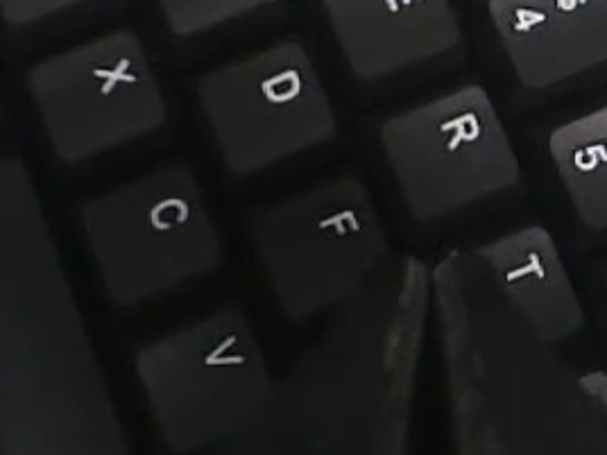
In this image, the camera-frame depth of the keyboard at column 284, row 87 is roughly 14.2 cm.
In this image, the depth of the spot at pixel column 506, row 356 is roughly 9.3 cm.
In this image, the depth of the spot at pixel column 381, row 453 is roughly 7.9 cm.
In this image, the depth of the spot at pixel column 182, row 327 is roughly 14.3 cm.
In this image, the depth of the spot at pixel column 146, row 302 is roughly 14.4 cm.
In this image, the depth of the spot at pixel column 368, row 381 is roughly 9.0 cm.
